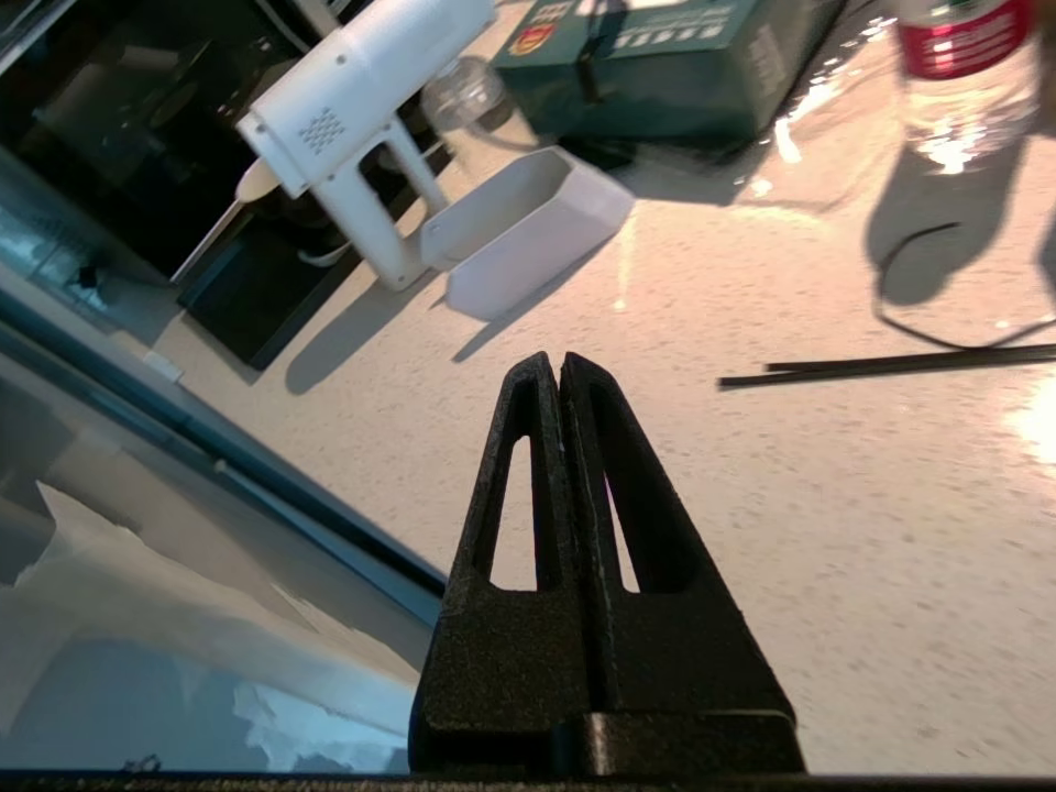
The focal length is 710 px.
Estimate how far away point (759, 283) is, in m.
0.45
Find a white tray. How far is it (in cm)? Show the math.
Pixel: (527, 224)
Edges: (448, 279), (601, 173)
Span in pixels = sqrt((601 - 448)^2 + (279 - 173)^2) = 186 px
True span ≈ 14.1 cm
Depth = focal length * true span / span in pixels = 710 * 14.1 / 186 = 53.8 cm
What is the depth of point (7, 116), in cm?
70.9
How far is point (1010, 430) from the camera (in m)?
0.33
